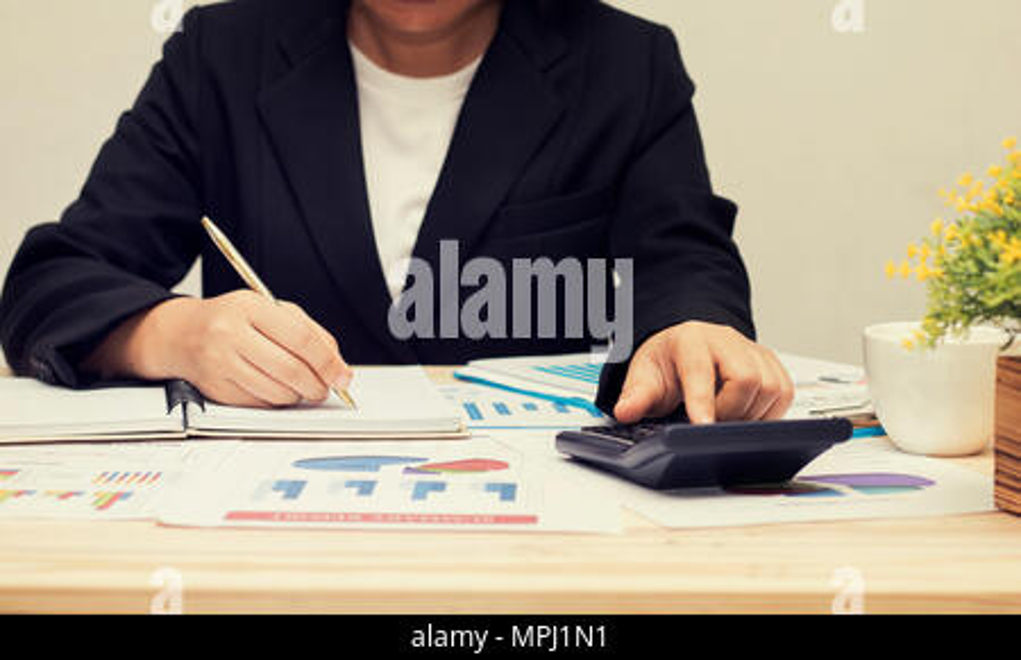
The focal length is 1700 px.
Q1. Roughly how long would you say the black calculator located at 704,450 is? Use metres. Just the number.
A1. 0.172

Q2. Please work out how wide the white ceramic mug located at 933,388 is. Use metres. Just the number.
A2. 0.097

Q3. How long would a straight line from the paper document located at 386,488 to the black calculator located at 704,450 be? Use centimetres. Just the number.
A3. 18.8

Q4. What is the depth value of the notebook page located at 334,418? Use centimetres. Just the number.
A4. 116.5

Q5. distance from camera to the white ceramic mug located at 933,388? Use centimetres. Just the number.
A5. 114.6

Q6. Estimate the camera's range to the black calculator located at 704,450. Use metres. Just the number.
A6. 0.980

